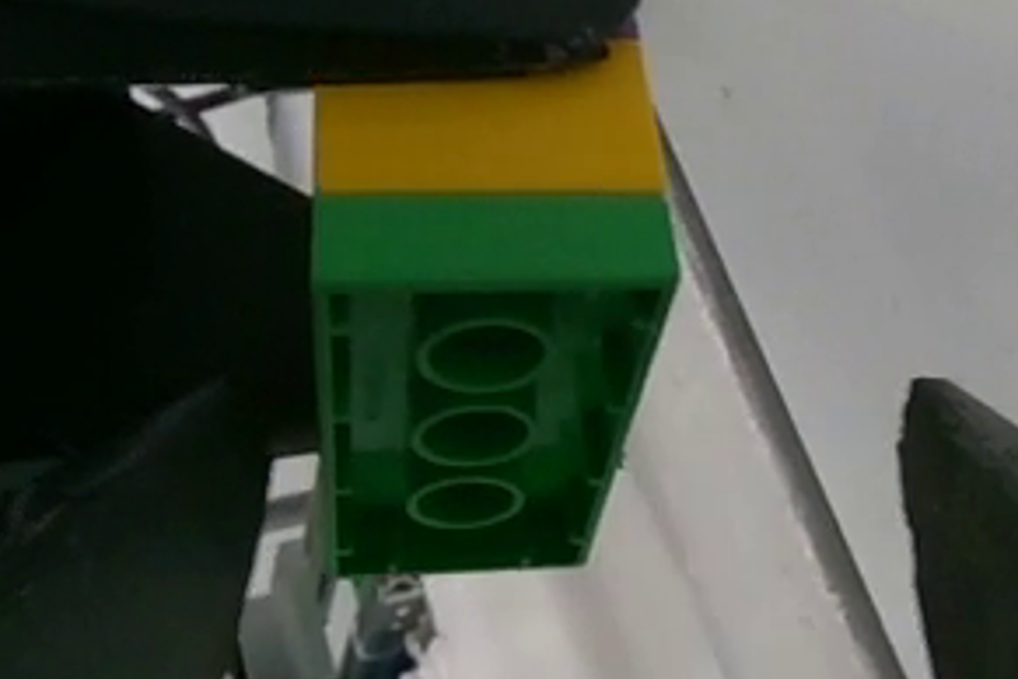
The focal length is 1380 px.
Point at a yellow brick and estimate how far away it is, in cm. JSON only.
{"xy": [575, 131], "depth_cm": 12.6}
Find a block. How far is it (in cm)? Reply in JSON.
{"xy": [488, 327], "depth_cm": 12.6}
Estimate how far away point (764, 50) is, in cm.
42.4
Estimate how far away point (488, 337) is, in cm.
12.6
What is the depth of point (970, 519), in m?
0.109
